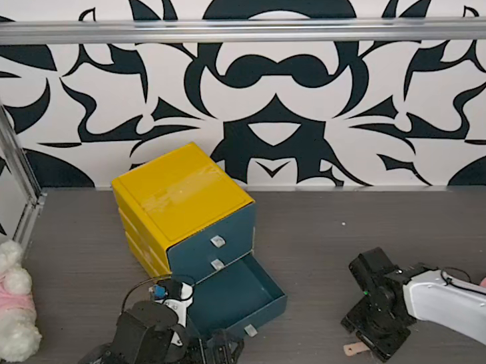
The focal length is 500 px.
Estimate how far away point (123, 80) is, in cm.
104.5
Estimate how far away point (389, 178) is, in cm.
124.9
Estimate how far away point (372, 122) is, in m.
1.13
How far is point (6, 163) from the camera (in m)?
1.16
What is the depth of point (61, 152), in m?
1.18
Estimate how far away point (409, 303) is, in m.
0.70
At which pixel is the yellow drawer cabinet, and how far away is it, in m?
(161, 207), 0.857 m
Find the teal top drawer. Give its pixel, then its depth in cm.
(204, 243), 86.6 cm
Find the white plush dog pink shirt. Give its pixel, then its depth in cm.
(0, 322), 89.6 cm
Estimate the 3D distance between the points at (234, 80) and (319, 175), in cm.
33.5
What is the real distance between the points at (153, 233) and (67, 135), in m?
0.44
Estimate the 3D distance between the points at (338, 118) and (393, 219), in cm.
27.7
